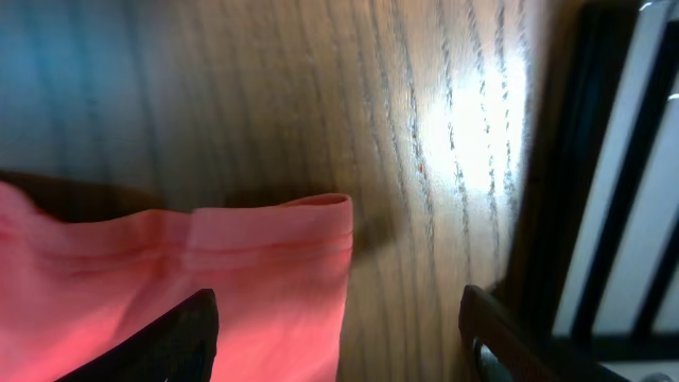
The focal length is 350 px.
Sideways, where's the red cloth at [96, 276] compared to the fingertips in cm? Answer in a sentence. The off-center distance of the red cloth at [96, 276] from the gripper centerline is 8.4 centimeters to the left.
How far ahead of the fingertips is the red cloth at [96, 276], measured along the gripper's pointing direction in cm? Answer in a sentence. The gripper's remaining advance to be level with the red cloth at [96, 276] is 2.3 centimeters.
